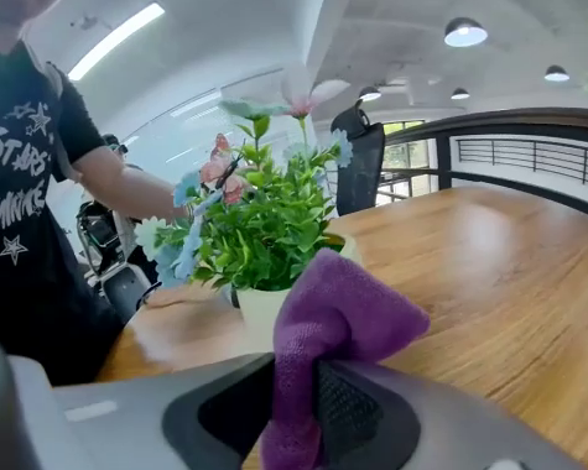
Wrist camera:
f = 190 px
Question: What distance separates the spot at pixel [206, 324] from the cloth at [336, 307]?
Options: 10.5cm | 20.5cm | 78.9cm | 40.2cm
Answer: 20.5cm

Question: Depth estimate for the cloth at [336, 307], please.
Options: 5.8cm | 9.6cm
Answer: 9.6cm

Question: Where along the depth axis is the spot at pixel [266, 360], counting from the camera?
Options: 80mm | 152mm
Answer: 80mm

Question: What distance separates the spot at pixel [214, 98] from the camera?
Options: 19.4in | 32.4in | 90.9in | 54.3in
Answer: 90.9in

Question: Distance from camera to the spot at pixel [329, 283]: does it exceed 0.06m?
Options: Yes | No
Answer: Yes

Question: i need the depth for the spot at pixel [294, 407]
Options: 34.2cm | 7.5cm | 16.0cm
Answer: 7.5cm

